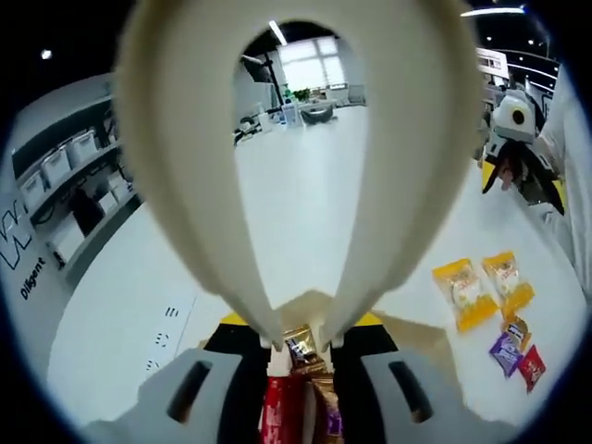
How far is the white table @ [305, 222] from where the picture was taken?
The depth is 27.8 centimetres.
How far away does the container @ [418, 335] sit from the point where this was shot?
It's about 11.9 centimetres away.
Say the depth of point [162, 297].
Roughly 21.3 centimetres from the viewpoint.
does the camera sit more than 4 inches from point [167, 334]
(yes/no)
Yes
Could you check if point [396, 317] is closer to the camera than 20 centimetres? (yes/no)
Yes
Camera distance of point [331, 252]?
Estimated at 22.1 centimetres.
